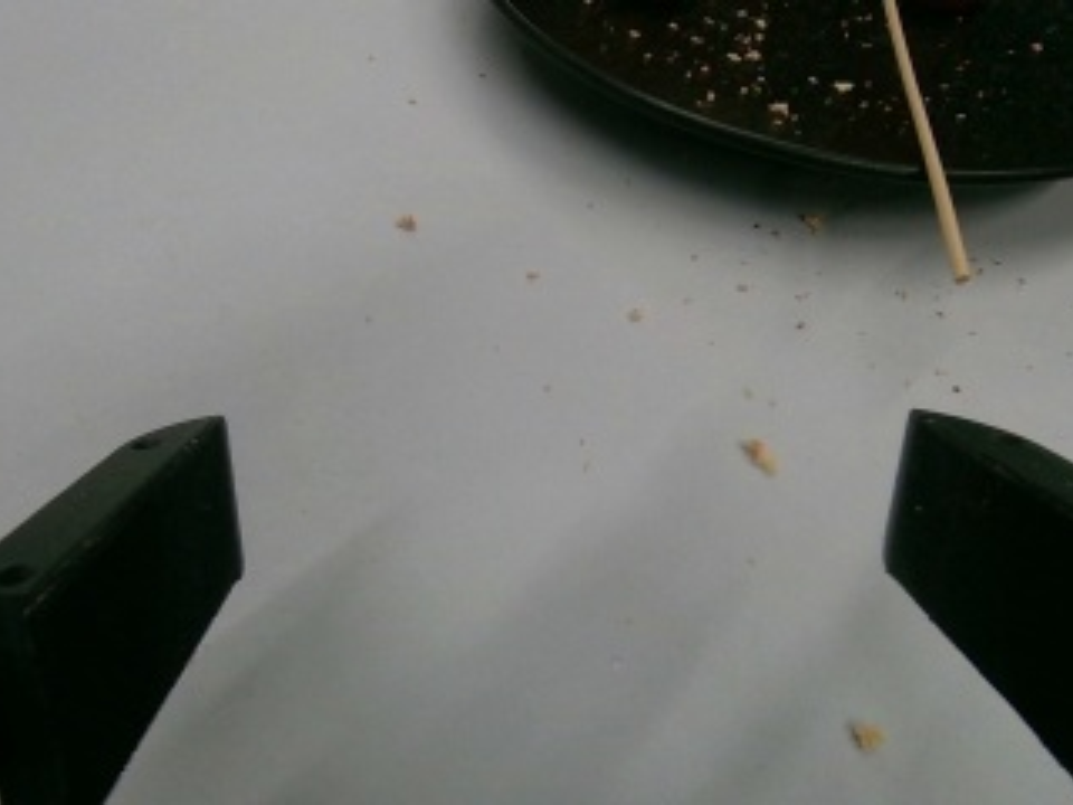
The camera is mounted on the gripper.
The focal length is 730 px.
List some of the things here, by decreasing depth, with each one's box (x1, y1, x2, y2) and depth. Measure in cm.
1. brown crumb: [741, 439, 778, 476], 13.9 cm
2. brown crumb: [848, 721, 885, 755], 11.1 cm

